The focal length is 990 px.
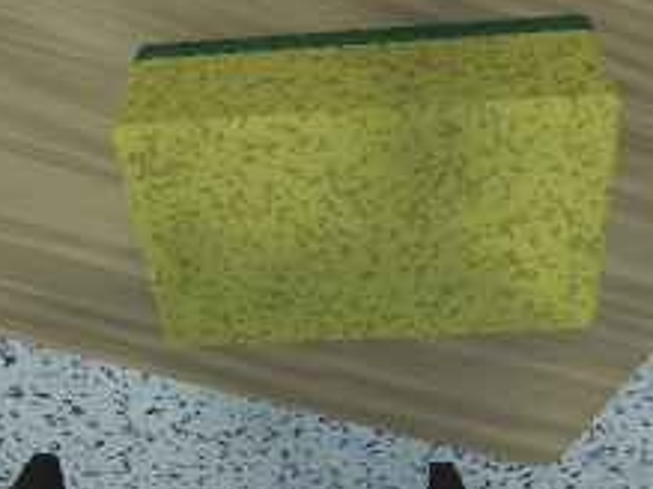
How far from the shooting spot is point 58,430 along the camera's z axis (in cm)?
35.8

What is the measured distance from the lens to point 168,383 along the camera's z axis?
340 millimetres

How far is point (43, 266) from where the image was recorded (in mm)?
301

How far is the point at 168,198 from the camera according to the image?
0.233 meters

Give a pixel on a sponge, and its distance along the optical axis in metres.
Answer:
(374, 180), 0.228 metres

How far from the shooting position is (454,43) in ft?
0.769

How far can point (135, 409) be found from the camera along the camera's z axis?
1.147ft
